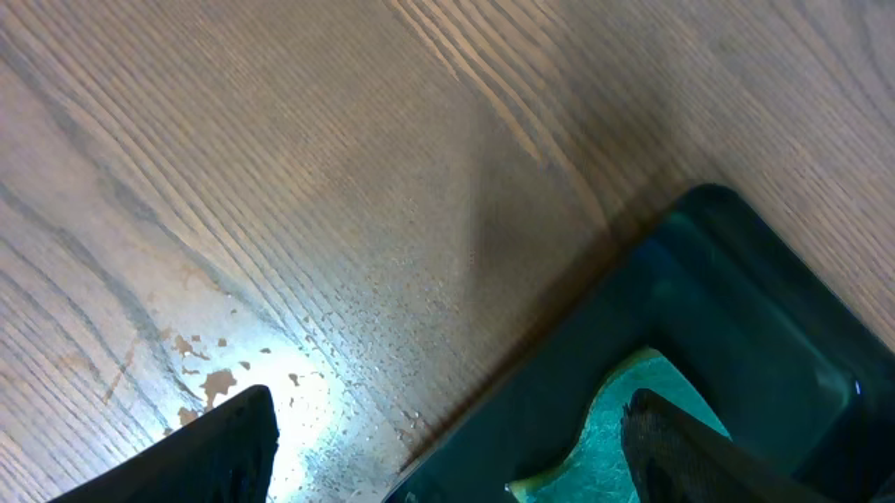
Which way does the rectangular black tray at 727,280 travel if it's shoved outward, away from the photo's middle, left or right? right
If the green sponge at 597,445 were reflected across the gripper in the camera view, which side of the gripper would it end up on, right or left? left
